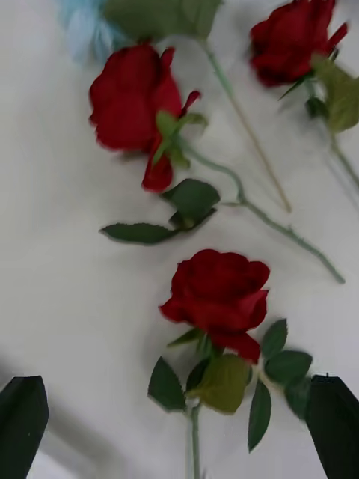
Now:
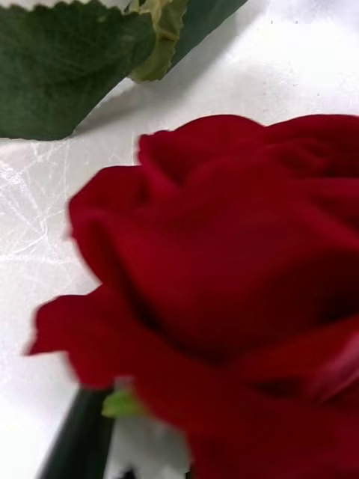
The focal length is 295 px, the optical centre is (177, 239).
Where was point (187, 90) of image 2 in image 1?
[192, 234]
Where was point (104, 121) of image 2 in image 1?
[164, 242]
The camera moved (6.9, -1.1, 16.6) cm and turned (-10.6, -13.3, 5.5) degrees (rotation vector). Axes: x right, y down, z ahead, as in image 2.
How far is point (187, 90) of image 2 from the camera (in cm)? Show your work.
Match in image 1: (192, 234)
Lens distortion: small
Corrected for the turn = (192, 234) rotated by (10.6, 13.3, -5.5) degrees = (261, 172)
Shift in y = 172 − 90 = 82 px
Pixels from centre = 172 − 239 = -67 px
Depth = (focal length × move down − pixels from centre × move ahead) ÷ shift = (295 × (-1.1) − (-67) × 16.6) ÷ 82 = (-324.5 − (-1112.2)) ÷ 82 = 787.7 ÷ 82 = 9.6 cm
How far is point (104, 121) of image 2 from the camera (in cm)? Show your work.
Match in image 1: (164, 242)
Lens distortion: small
Corrected for the turn = (164, 242) rotated by (10.6, 13.3, -5.5) degrees = (231, 184)
Shift in x = 231 − 104 = 127 px
Pixels from centre = 231 − 177 = 54 px
Depth = (focal length × move right − pixels from centre × move ahead) ÷ shift = (295 × 6.9 − 54 × 16.6) ÷ 127 = (2035.5 − 896.4) ÷ 127 = 1139.1 ÷ 127 = 9.0 cm
